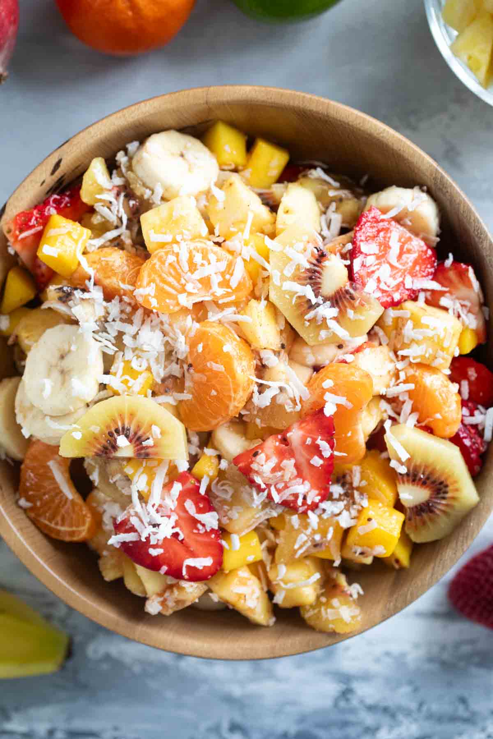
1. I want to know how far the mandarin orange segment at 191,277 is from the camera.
0.414 meters
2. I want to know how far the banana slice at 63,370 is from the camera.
0.426 meters
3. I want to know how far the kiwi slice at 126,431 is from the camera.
0.414 meters
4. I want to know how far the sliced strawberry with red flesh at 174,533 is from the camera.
0.424 meters
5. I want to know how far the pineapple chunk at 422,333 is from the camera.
0.425 meters
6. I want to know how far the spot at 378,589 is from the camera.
0.452 meters
